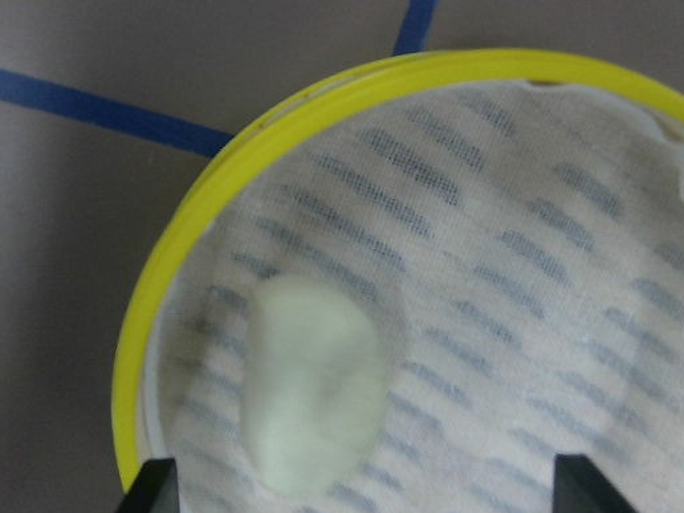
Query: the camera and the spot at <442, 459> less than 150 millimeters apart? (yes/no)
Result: No
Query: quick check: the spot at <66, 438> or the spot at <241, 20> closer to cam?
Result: Closer: the spot at <241, 20>
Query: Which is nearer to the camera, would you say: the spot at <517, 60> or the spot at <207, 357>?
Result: It's the spot at <517, 60>.
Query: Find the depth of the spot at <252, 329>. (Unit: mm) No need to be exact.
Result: Depth: 217 millimeters.
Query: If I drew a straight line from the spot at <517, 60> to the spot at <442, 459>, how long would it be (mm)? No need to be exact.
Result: They're about 149 millimeters apart.
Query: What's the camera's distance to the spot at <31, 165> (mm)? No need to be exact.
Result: I'd say 209 millimeters.
